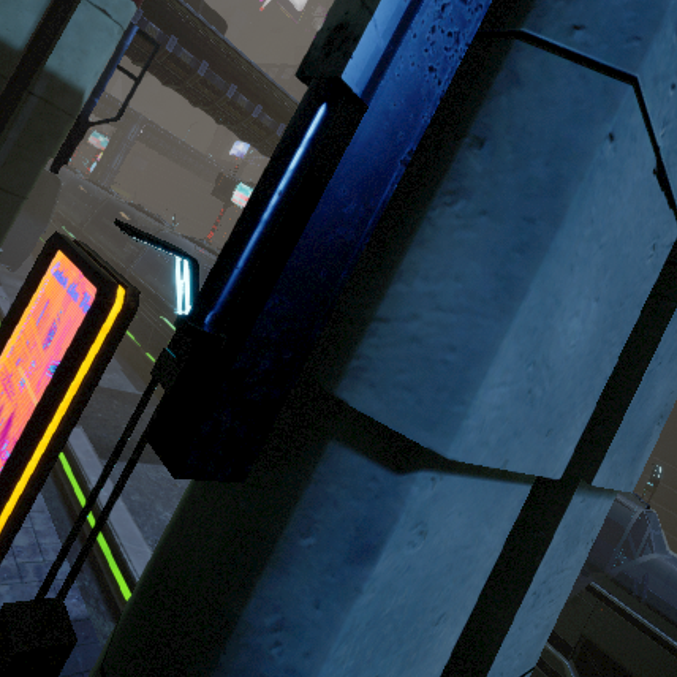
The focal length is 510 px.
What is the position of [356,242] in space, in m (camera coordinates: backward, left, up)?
(-1.09, -0.04, 0.21)

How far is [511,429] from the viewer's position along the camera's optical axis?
124cm

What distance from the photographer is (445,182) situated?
41.6 inches

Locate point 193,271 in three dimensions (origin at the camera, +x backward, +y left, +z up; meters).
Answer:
(-3.79, 1.08, 0.52)

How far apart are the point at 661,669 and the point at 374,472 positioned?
1108 centimetres

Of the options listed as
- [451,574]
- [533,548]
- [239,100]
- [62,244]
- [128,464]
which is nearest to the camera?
[451,574]

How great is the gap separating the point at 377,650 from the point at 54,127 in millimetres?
10839

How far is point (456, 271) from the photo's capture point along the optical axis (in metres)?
1.06

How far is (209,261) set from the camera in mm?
53749

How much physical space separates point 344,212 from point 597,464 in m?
1.48

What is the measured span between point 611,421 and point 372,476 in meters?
1.22

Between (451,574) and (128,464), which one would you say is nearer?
(451,574)

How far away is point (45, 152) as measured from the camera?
9425 millimetres

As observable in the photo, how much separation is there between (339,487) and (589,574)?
461 inches

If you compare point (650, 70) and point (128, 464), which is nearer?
point (650, 70)

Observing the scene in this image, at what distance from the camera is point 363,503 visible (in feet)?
3.76

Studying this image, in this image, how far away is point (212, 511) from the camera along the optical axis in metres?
1.33

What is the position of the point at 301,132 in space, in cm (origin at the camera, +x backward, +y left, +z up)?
(-95, 7, 40)

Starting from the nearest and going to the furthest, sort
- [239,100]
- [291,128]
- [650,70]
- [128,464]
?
[291,128] < [650,70] < [128,464] < [239,100]

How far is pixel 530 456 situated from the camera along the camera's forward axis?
1387 mm

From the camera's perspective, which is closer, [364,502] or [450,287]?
[450,287]

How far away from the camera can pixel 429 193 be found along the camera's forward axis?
1076 millimetres

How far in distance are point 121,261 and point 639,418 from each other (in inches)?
1158
